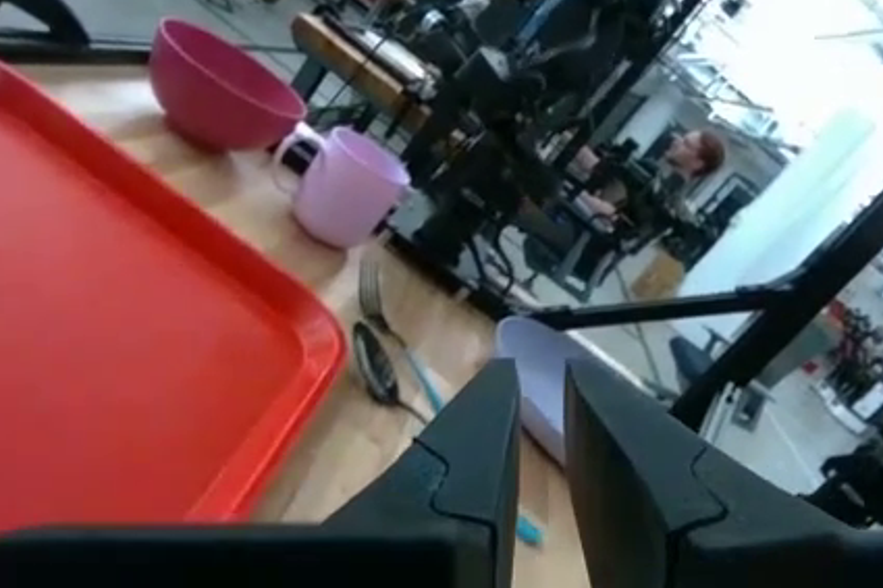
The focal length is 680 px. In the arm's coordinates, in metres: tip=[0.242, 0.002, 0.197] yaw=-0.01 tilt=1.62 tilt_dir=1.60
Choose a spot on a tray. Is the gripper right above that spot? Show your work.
Tray: at (5, 294)
Going straight down, the gripper lands: below the picture
Offset right in the picture: about -0.171 m
Offset up in the picture: about 0.217 m
Picture right, in the arm's axes = (cos(yaw), sin(yaw)) = (cos(-0.01), sin(-0.01)) = (1.000, -0.010)
Picture up, in the arm's axes = (-sin(yaw), cos(yaw)) = (0.010, 1.000)
Move = offset right * picture right + offset up * picture up = -0.171 * (1.000, -0.010) + 0.217 * (0.010, 1.000) = (-0.169, 0.219) m
Target = tip + move = (0.242, 0.002) + (-0.169, 0.219) = (0.073, 0.221) m
Distance to move = sqrt((-0.169)^2 + 0.219^2) = 0.277 m
Lined up (within 0.02 m)? 0.277 >= 0.02, so no
